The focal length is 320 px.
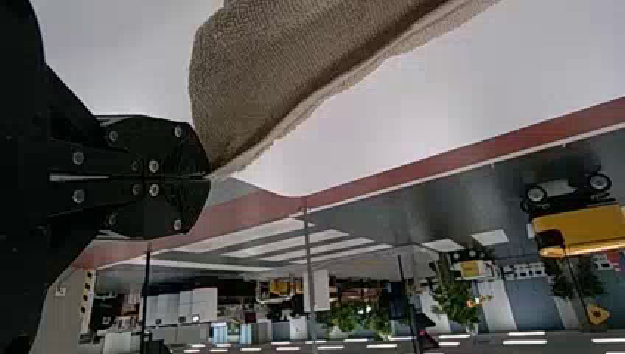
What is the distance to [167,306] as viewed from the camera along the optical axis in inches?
312.05

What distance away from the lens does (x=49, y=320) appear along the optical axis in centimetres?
458.0

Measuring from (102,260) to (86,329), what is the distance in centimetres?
188.3

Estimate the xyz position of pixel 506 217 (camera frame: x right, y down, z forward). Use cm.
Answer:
(287.0, 63.6, 483.0)

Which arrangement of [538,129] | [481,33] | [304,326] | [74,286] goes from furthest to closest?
[304,326]
[74,286]
[538,129]
[481,33]

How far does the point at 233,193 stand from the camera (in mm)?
2962

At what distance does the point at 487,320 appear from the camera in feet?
37.29

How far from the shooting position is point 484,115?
36.7 centimetres

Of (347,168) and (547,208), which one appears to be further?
(547,208)

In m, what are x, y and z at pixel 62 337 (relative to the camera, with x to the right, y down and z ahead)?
(-3.786, 2.398, 4.723)

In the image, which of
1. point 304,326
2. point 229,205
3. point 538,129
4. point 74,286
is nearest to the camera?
point 538,129

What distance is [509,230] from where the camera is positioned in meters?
5.81

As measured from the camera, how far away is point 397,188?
10.143 ft

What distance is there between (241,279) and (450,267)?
535.7cm

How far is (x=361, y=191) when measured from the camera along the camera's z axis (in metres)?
3.11

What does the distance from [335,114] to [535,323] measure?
14185 millimetres

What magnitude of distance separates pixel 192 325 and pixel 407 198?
23.460 feet

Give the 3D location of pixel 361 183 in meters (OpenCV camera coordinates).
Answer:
(0.405, 0.072, 2.917)

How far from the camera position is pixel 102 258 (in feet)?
16.24

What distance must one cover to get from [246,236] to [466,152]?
3.08 metres

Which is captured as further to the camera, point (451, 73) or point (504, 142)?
point (504, 142)

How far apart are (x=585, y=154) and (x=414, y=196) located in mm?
1505
